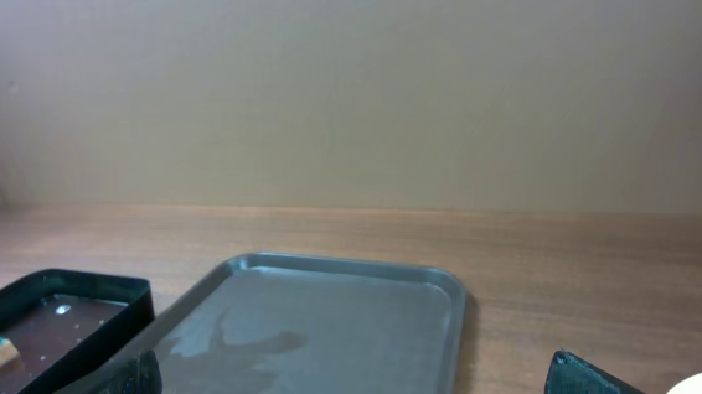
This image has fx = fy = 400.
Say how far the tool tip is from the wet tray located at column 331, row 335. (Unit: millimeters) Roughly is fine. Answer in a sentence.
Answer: Measured from the fingertips, the wet tray located at column 331, row 335 is 298 millimeters away.
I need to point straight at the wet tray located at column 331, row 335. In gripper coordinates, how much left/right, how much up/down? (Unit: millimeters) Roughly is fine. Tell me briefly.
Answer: Move 22 millimeters to the left and 187 millimeters down.
